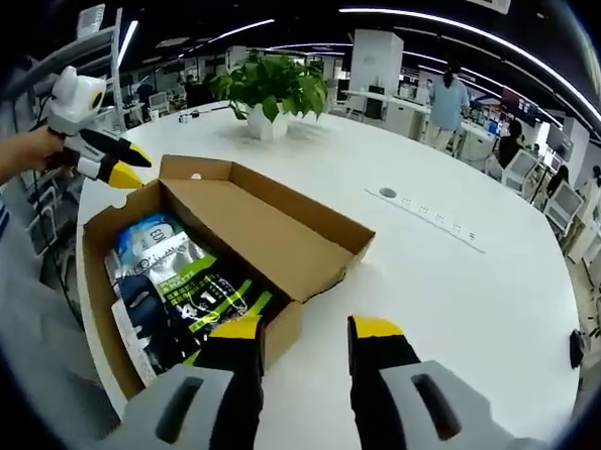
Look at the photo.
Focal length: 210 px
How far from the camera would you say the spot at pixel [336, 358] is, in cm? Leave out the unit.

18.6

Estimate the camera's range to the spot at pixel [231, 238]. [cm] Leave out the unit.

19.8

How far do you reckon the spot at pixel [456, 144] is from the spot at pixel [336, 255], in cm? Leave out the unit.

292.9

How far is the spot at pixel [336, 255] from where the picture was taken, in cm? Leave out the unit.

25.5

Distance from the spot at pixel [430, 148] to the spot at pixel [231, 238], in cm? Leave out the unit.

90.6

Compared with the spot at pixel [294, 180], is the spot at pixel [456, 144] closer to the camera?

nope

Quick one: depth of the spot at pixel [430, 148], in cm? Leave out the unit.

75.4

